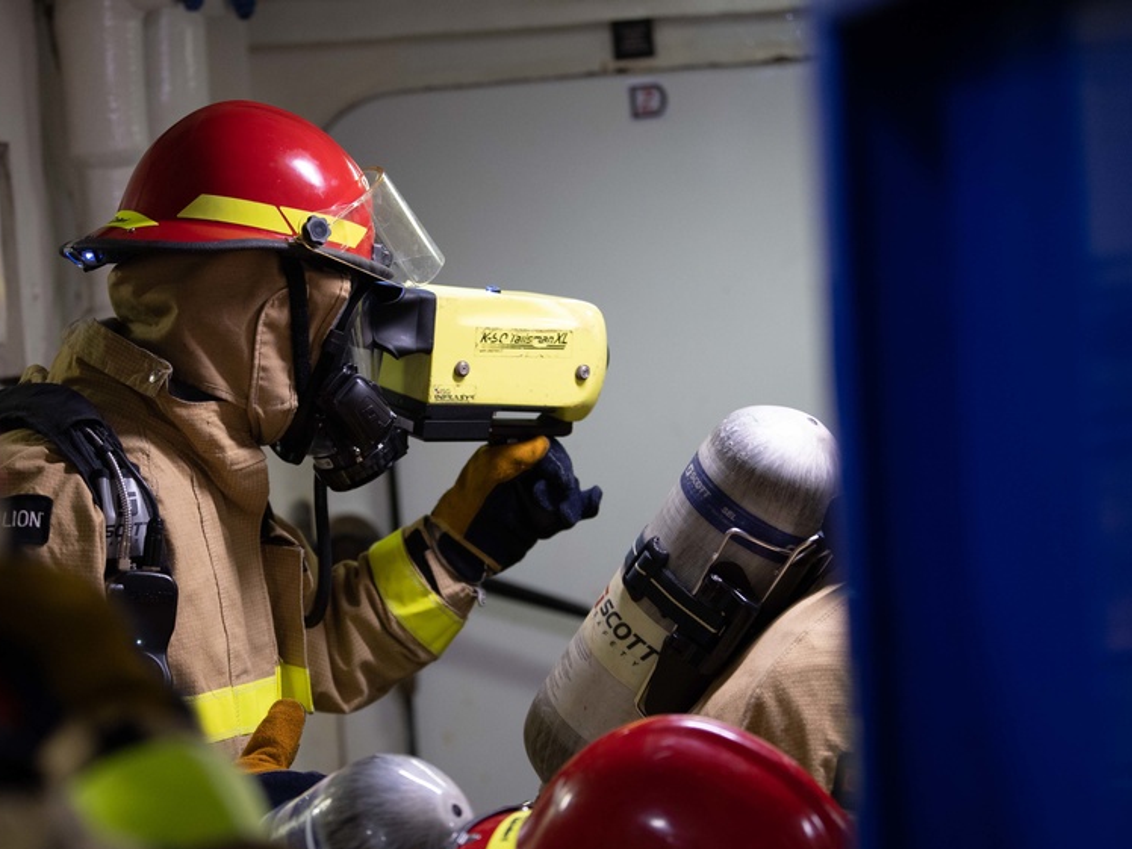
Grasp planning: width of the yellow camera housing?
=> roughly 16 centimeters
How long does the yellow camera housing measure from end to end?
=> roughly 25 centimeters
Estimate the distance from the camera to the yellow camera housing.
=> roughly 219 centimeters
